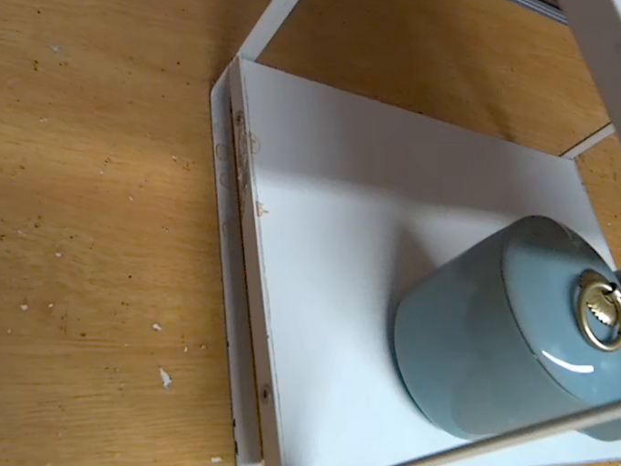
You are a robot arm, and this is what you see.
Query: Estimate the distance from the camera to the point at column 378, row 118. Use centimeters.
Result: 35.6 centimeters
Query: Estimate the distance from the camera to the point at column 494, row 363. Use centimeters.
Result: 24.3 centimeters
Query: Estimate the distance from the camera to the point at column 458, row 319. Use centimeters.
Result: 25.5 centimeters
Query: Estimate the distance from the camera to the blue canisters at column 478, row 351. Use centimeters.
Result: 24.7 centimeters
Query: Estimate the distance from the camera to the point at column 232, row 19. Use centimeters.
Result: 37.7 centimeters
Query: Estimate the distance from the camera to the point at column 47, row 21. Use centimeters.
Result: 29.9 centimeters
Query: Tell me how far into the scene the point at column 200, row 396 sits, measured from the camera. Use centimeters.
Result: 26.9 centimeters
